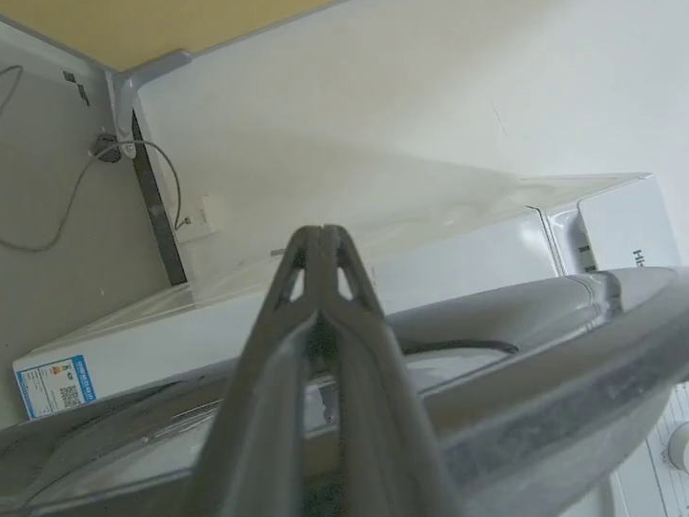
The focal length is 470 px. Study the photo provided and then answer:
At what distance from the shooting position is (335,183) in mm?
1099

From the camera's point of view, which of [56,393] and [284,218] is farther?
[284,218]

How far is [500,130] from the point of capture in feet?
3.36

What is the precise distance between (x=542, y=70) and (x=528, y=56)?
4.3 centimetres

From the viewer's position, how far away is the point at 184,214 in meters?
1.16

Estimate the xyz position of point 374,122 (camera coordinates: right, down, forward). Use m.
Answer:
(0.067, -0.315, 1.067)

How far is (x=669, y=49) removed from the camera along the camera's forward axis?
94.7 centimetres

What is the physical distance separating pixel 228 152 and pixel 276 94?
0.18 metres

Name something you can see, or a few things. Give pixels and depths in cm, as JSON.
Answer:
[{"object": "blue label", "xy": [52, 384], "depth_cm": 63.9}]

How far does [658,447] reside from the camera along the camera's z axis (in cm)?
51.9

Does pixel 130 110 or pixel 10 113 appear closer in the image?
pixel 10 113

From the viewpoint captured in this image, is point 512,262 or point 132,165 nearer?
point 512,262

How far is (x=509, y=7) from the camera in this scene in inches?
38.79

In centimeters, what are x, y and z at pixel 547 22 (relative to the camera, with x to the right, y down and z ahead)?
(44.1, -51.2, 97.8)

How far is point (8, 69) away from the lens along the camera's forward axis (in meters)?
0.77

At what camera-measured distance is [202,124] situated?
113.7 cm

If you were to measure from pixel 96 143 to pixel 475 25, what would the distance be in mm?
868

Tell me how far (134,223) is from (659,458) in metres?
1.00
